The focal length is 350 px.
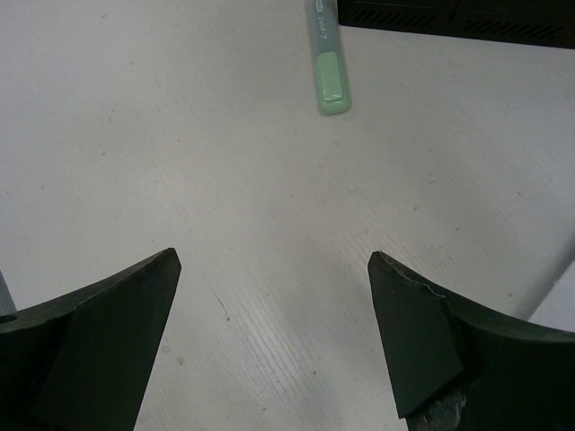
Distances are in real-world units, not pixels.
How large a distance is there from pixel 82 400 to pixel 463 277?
0.23 meters

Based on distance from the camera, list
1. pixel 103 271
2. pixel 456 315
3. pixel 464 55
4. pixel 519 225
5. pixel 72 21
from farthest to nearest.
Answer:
pixel 72 21 → pixel 103 271 → pixel 464 55 → pixel 519 225 → pixel 456 315

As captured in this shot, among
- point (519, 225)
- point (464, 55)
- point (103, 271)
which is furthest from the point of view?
point (103, 271)

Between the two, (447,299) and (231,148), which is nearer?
(447,299)

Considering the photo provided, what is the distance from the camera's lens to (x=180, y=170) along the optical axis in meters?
0.29

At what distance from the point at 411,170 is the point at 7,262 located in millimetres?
349

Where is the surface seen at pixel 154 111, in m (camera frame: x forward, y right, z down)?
(0.308, -0.118, -0.096)

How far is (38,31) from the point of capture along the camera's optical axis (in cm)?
35.3

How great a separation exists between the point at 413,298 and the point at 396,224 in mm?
158

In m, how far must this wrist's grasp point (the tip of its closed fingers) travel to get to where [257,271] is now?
0.12

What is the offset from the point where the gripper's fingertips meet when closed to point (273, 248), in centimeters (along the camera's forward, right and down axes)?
(11.5, -0.4, 0.4)

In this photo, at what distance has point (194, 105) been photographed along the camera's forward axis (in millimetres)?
301

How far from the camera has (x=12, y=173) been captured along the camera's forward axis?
0.33 m

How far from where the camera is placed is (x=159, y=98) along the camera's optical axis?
31.0cm

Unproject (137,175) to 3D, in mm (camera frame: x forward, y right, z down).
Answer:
(299, -129, -39)

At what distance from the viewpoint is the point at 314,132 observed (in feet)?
0.91

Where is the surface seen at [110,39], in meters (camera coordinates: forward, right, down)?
(0.334, -0.171, -0.174)

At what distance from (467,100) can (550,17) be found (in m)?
0.07

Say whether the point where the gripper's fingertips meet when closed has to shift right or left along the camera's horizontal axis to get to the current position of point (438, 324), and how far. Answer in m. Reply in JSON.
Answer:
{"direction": "right", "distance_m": 0.042}

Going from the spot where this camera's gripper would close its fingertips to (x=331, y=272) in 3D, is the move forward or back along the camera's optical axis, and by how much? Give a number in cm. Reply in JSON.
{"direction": "forward", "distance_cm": 10.4}

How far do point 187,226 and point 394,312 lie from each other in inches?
7.99

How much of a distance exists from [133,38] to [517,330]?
14.81 inches

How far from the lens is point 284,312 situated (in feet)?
0.83

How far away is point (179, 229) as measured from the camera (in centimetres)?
28.2

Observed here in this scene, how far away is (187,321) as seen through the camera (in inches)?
10.48

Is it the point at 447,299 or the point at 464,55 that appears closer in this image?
the point at 447,299

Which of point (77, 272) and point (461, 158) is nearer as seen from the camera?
point (461, 158)
